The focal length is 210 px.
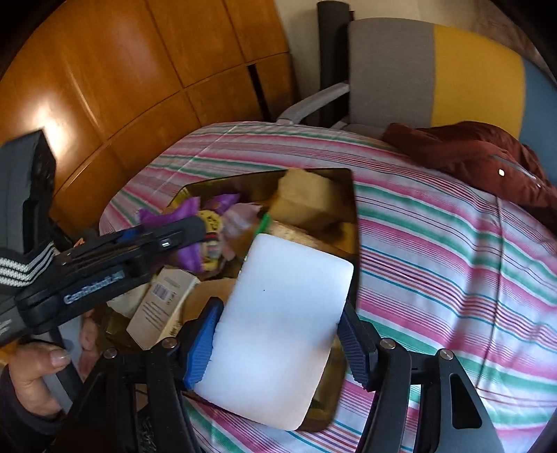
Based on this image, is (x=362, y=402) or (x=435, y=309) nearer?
(x=362, y=402)

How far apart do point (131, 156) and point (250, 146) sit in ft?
1.792

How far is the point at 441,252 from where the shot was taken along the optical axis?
199 millimetres

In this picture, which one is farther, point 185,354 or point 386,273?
point 386,273

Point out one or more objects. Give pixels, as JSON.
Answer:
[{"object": "crumpled dark red padded jacket", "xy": [487, 157]}]

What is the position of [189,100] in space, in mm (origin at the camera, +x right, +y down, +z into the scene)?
(-380, -620, 715)

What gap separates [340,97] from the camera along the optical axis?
2.600ft

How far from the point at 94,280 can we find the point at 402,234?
28.3cm

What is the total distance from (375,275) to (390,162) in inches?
8.51

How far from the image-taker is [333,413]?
10.4cm

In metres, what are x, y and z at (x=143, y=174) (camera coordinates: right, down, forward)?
(-0.439, -0.230, 0.576)

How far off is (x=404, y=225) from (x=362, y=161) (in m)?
0.153

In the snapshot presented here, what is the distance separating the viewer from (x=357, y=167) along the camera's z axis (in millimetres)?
321

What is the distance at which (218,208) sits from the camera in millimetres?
296

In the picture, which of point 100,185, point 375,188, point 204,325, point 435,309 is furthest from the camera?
point 100,185

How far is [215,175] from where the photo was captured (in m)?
0.419

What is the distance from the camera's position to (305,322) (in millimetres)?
99

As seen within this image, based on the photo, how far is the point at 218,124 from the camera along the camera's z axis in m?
0.641
